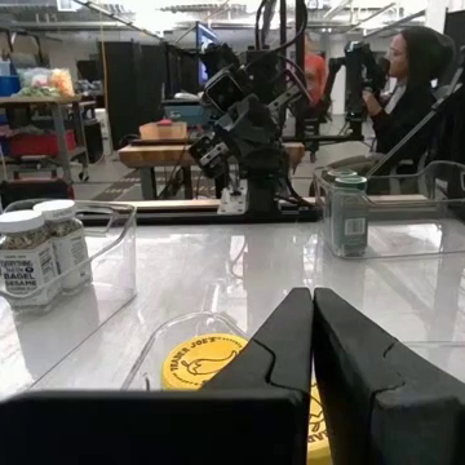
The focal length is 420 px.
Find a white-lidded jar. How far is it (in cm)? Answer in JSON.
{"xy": [65, 227], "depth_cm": 49.3}
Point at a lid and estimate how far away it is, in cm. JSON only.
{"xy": [22, 220], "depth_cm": 44.9}
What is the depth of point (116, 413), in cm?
3.3
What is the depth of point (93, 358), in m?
0.398
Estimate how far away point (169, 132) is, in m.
2.006
